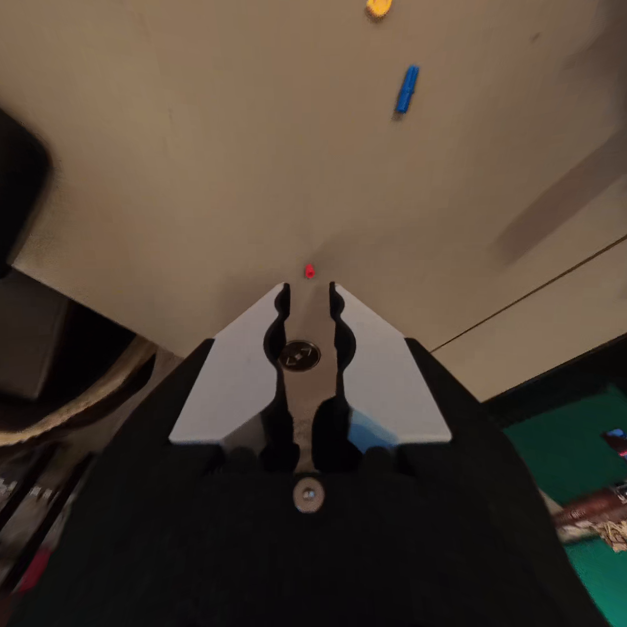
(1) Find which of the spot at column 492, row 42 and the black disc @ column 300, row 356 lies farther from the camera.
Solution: The black disc @ column 300, row 356.
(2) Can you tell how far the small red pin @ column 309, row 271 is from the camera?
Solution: 16.1cm.
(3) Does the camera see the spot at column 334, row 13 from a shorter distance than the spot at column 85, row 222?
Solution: Yes.
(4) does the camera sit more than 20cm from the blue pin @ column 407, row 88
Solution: No.
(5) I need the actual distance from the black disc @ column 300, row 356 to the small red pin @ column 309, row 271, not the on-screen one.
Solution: 8.0cm.
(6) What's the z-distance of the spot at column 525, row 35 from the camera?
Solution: 11.1cm.
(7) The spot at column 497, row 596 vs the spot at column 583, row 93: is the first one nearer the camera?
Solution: Yes.
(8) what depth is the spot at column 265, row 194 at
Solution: 14.1cm.
